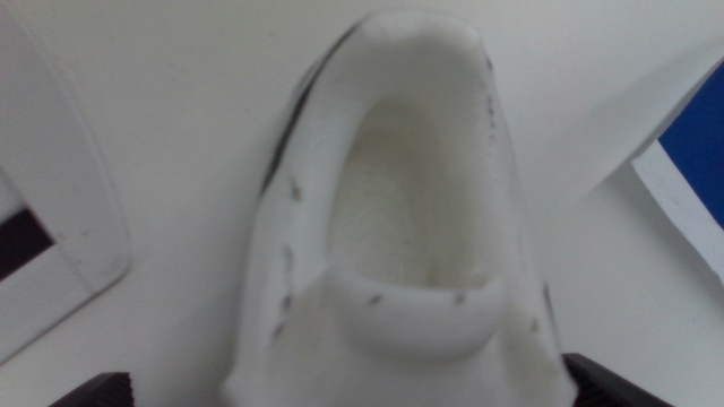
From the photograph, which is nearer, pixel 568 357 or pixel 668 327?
pixel 568 357

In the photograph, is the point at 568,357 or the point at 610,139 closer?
the point at 568,357

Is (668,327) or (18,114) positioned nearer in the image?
(18,114)

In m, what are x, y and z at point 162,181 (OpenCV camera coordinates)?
(-0.050, -0.006, 0.125)

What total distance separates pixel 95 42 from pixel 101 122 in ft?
0.06

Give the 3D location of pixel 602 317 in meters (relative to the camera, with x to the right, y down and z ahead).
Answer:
(0.063, 0.030, 0.139)

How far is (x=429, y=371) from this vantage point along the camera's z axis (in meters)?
0.11

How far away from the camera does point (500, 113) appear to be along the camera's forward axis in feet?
0.41

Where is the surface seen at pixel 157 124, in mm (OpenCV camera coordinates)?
(-50, -20, 123)

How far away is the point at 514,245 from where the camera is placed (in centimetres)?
12.4

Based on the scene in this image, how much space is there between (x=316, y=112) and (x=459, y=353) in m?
0.06

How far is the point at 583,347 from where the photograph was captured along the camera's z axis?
5.46 inches

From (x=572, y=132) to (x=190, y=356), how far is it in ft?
0.38

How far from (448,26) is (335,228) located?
0.179 feet

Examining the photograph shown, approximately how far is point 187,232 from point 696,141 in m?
0.13

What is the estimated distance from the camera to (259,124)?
12.4 centimetres

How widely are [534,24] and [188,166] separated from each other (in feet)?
0.31

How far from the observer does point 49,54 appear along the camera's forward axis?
0.398 feet

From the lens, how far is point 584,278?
0.451 feet

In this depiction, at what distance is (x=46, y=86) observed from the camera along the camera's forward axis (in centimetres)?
11.9

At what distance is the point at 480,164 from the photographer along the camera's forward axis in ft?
0.41
